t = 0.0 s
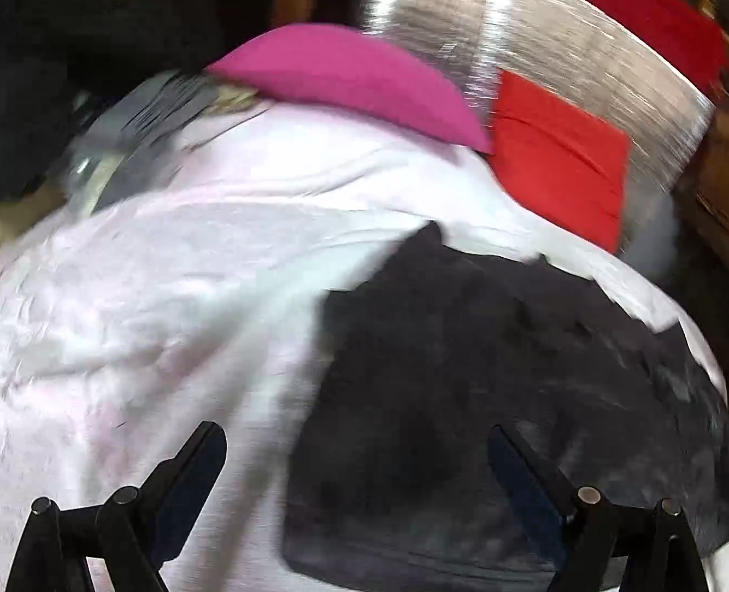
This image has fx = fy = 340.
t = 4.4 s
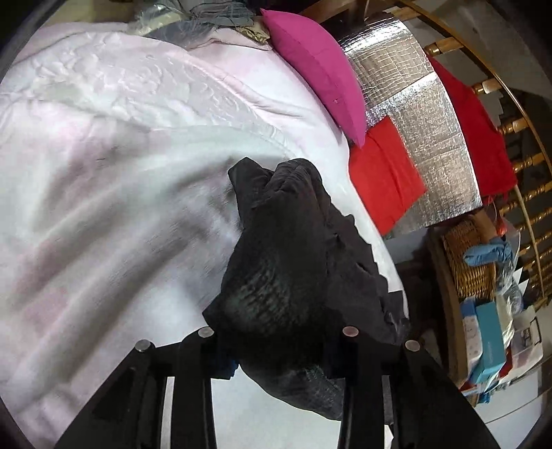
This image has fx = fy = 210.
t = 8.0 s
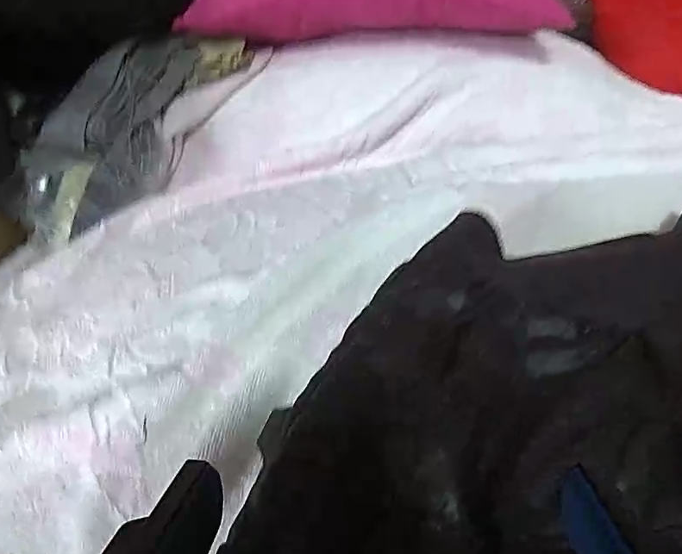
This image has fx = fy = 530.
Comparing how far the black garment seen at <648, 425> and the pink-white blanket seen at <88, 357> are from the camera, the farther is the pink-white blanket.
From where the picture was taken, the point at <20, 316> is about 15.3 inches away.
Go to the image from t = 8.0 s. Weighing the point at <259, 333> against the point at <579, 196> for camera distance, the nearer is the point at <259, 333>.
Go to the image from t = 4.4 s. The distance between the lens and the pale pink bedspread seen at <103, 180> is 4.6 inches.
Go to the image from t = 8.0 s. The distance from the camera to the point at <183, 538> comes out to 3.4 inches.
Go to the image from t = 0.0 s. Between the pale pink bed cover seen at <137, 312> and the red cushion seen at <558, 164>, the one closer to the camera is the pale pink bed cover.
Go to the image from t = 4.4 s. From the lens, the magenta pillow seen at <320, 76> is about 14.9 inches away.
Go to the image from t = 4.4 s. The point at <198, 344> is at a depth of 2.9 inches.
